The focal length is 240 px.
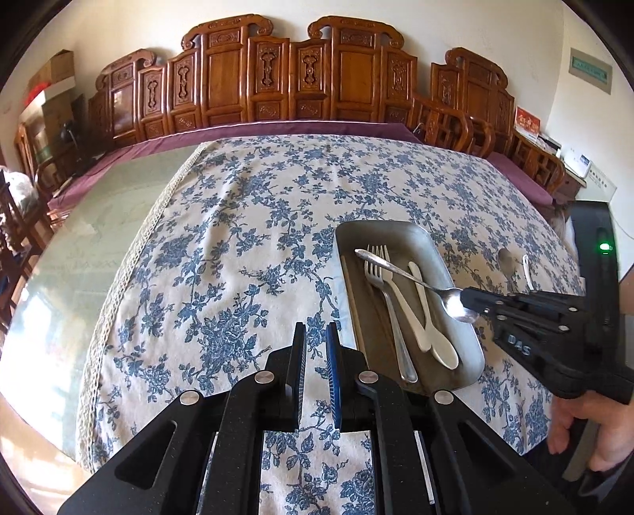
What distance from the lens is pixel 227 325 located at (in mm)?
250

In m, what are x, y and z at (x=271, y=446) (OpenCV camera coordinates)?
(-0.040, 0.157, 0.172)

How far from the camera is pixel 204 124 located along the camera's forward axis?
42.54 inches

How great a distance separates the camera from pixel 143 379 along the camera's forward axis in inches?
7.67

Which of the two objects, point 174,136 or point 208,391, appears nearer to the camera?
point 208,391

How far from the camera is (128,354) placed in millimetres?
210

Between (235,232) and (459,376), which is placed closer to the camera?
(459,376)

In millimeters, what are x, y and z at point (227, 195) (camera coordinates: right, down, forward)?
(-158, -131, 396)

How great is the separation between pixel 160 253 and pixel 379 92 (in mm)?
1316

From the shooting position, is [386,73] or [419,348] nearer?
[419,348]

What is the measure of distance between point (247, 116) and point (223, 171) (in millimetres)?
879

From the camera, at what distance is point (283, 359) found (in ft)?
0.303

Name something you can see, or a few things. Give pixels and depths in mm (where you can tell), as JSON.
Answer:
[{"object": "white ladle spoon", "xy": [527, 269]}, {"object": "grey metal tray", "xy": [396, 232], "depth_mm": 302}, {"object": "tablecloth", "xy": [238, 238], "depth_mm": 339}, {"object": "glass-topped table", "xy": [79, 258]}, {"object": "steel spoon", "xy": [400, 271], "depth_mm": 280}]

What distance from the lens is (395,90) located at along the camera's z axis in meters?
1.024

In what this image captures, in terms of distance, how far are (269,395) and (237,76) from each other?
143.0 centimetres

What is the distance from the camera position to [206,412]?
64 millimetres

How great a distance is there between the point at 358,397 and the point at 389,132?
1252 mm

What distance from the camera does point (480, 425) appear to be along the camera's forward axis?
0.157ft
